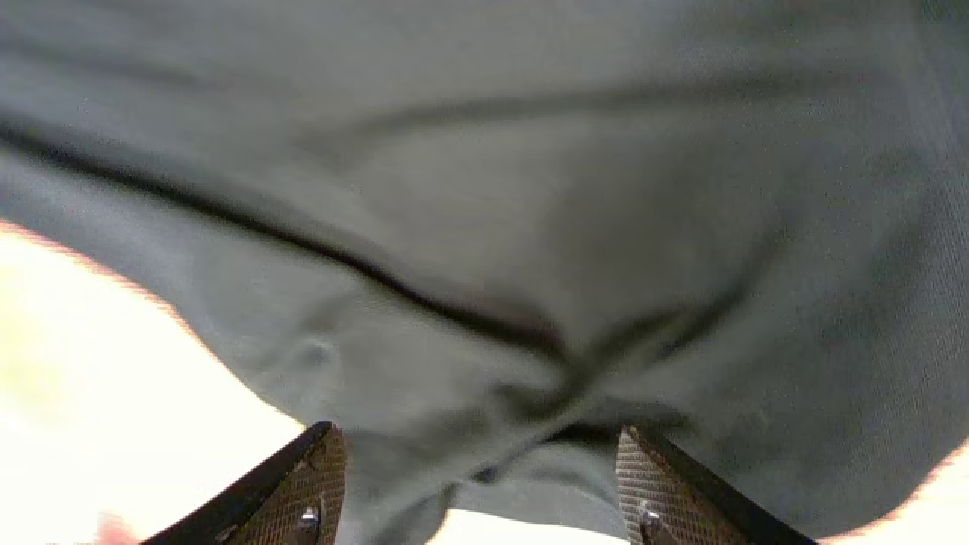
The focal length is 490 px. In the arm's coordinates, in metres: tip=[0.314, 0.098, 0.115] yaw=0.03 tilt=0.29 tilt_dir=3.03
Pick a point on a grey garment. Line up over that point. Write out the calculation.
Grey garment: at (520, 224)
Spot straight below the gripper: (567, 245)
Gap right in the picture ≈ -0.020 m
Gap up in the picture ≈ 0.007 m
Picture right, in the arm's axes = (cos(yaw), sin(yaw)) = (cos(0.03), sin(0.03)) = (1.000, 0.030)
Picture up, in the arm's axes = (-sin(yaw), cos(yaw)) = (-0.030, 1.000)
Move = gap right × picture right + gap up × picture up = -0.020 × (1.000, 0.030) + 0.007 × (-0.030, 1.000) = (-0.020, 0.006) m
New position = tip + move = (0.314, 0.098) + (-0.020, 0.006) = (0.294, 0.104) m
Distance to move = √((-0.020)² + 0.006²) = 0.021 m
Lined up already (within 0.02 m)? 0.021 ≥ 0.02, so no
